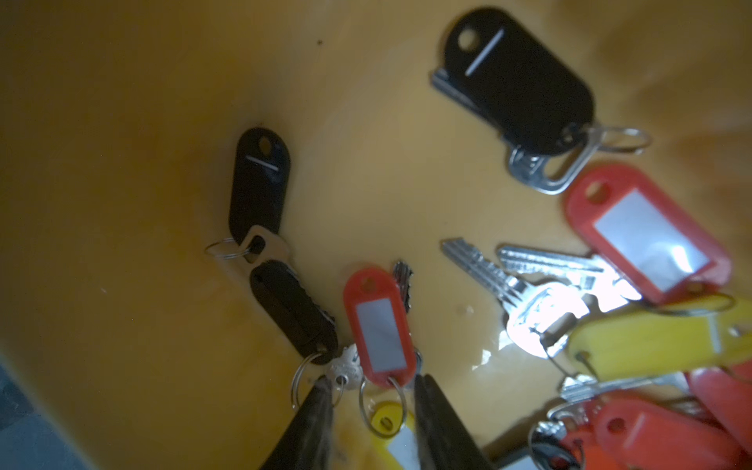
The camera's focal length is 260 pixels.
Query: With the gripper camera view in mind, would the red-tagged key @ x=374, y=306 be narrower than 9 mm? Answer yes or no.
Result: No
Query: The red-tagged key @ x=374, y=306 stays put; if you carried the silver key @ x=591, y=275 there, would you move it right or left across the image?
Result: Left
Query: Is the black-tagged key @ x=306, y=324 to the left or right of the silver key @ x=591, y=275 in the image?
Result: Left
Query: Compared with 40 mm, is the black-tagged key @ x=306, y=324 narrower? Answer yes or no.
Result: Yes
